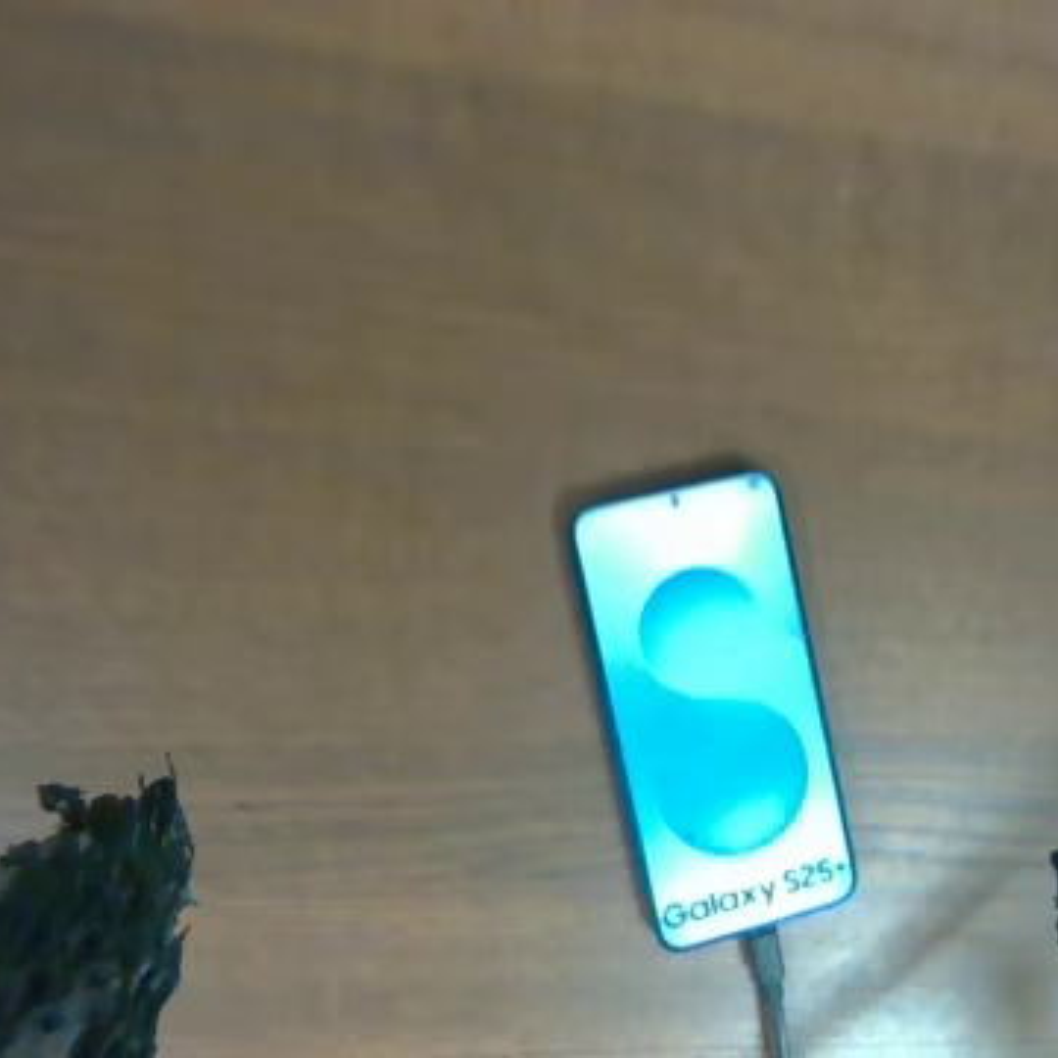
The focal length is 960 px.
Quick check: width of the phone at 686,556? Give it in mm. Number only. 74
